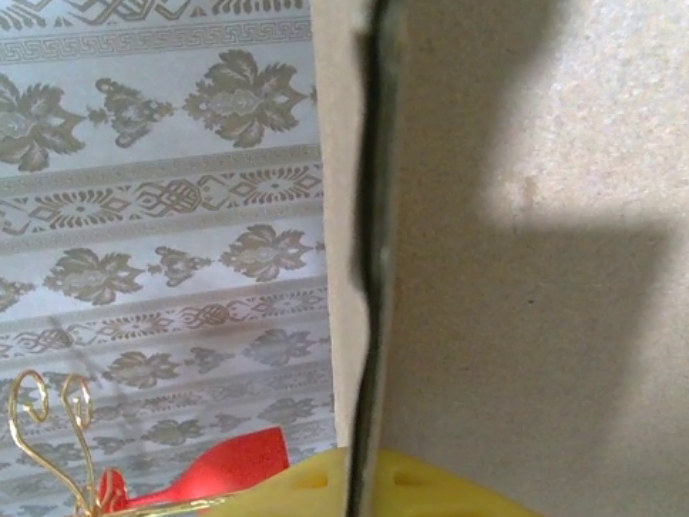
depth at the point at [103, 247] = 41.6 cm.
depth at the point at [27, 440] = 59.7 cm.
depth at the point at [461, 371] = 12.0 cm.
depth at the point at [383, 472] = 8.2 cm.
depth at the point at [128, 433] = 63.0 cm.
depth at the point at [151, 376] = 55.4 cm.
